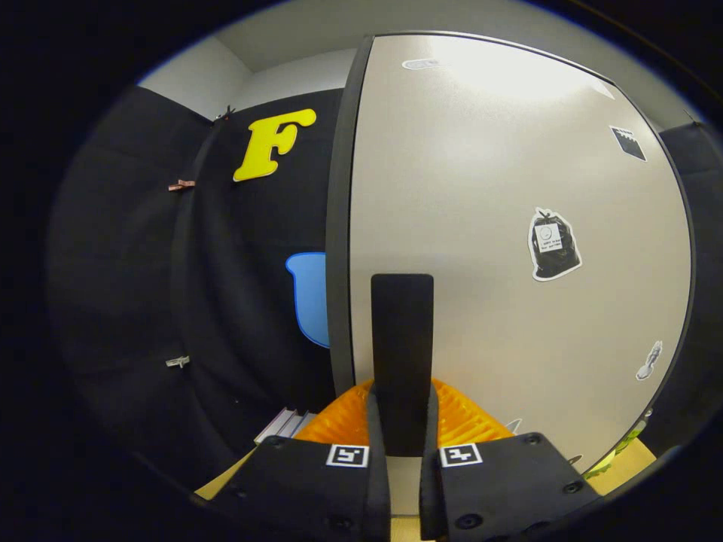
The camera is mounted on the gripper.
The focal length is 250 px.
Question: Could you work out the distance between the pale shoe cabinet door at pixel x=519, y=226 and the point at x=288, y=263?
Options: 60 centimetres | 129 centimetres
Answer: 60 centimetres

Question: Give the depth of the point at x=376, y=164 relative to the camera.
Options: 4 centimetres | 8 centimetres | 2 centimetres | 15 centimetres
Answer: 15 centimetres

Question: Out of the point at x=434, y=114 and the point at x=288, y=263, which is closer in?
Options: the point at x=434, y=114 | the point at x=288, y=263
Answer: the point at x=434, y=114

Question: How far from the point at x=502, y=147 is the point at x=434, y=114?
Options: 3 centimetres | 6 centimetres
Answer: 6 centimetres

